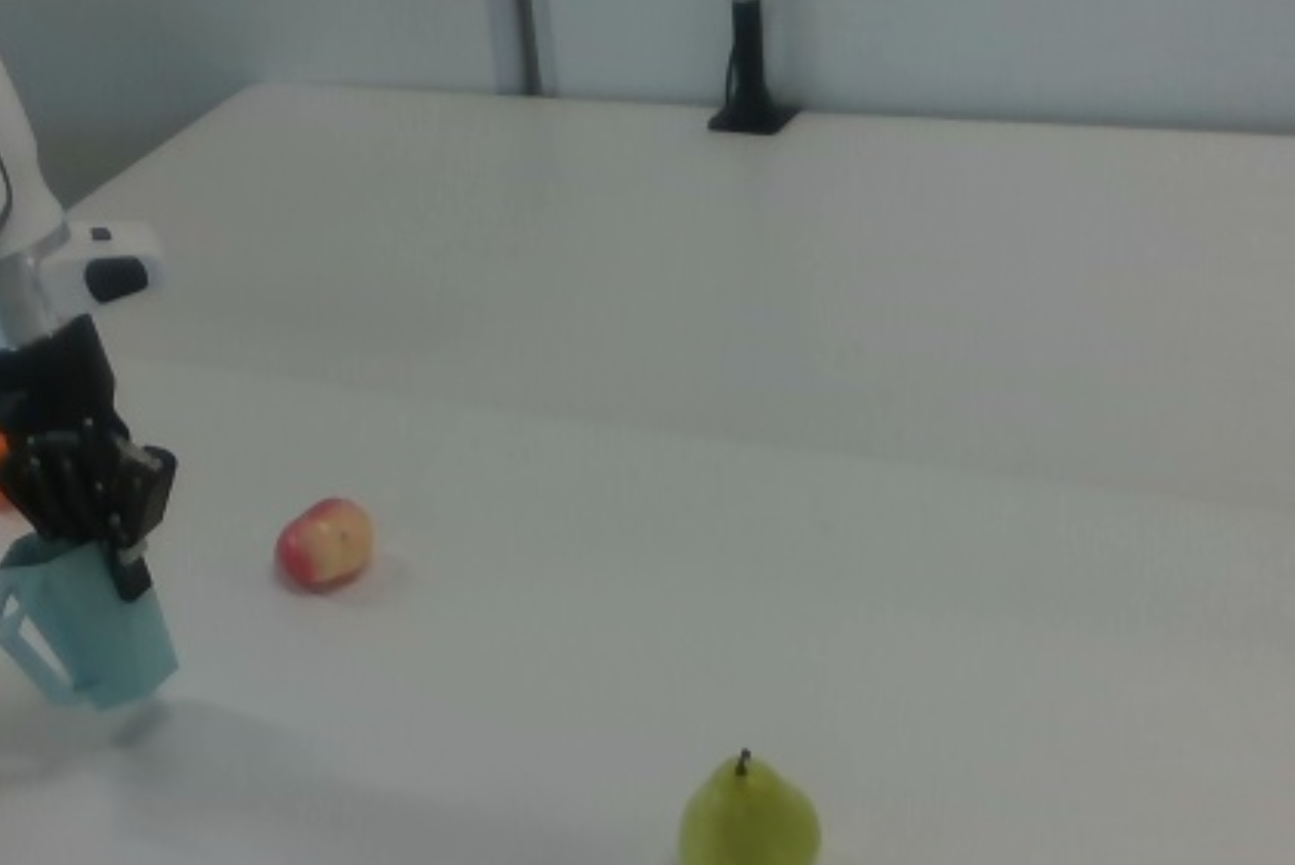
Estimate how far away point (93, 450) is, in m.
1.043
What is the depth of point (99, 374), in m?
1.036
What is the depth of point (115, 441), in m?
1.044
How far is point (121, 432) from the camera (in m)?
1.049
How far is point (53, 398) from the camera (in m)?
1.016
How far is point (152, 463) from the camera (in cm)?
104.0
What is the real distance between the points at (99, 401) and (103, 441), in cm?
2.2
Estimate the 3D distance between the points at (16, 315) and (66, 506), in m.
0.136
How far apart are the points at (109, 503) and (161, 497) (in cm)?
3.2
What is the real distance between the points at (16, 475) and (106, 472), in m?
0.073
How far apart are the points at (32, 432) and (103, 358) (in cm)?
5.8
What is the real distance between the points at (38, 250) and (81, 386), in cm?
8.1
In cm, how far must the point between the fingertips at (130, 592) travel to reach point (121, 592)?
0.5
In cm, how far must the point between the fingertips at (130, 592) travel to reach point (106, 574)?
2.1
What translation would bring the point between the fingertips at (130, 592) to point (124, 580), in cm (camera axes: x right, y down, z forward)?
0.0, -0.8, -2.0
